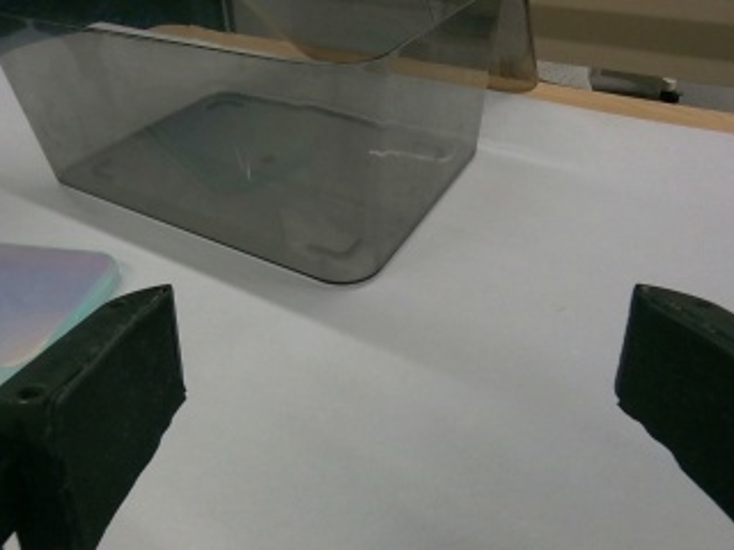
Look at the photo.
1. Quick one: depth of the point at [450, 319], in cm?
21cm
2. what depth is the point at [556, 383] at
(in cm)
18cm
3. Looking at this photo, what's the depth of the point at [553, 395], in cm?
18cm
